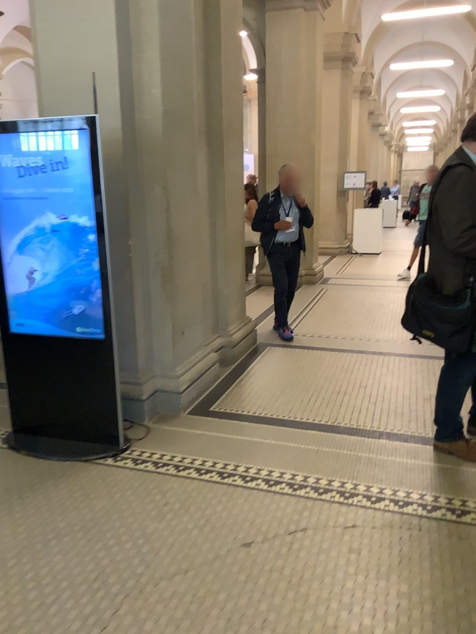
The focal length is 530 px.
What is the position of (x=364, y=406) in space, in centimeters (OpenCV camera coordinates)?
(85, 62, 358)

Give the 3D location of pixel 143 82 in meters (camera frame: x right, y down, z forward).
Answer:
(-0.56, -1.38, 3.12)

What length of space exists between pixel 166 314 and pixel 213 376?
84 cm

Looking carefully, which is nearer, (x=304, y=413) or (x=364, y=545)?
(x=364, y=545)

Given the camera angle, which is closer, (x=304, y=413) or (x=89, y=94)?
(x=89, y=94)

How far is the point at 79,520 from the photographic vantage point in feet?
7.83

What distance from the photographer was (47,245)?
2.91 m

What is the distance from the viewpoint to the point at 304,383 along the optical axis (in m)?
4.04

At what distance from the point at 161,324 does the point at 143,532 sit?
4.78 feet

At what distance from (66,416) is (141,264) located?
1.02 metres

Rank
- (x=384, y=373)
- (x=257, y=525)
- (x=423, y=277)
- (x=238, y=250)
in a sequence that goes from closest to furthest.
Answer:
(x=257, y=525) < (x=423, y=277) < (x=384, y=373) < (x=238, y=250)

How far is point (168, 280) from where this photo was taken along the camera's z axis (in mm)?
3441

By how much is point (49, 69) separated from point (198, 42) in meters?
1.36

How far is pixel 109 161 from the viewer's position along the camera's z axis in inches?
125

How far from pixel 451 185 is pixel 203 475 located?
1872 millimetres

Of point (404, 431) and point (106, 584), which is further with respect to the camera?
point (404, 431)

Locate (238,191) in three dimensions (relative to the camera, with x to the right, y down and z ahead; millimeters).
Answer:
(-9, -1078, 4559)

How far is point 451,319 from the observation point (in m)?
2.56

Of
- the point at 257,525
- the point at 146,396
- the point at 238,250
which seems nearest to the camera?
the point at 257,525

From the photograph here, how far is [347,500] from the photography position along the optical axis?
8.25 ft

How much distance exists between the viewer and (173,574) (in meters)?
2.04

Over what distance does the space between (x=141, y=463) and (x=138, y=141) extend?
1882 millimetres

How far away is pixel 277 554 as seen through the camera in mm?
2143
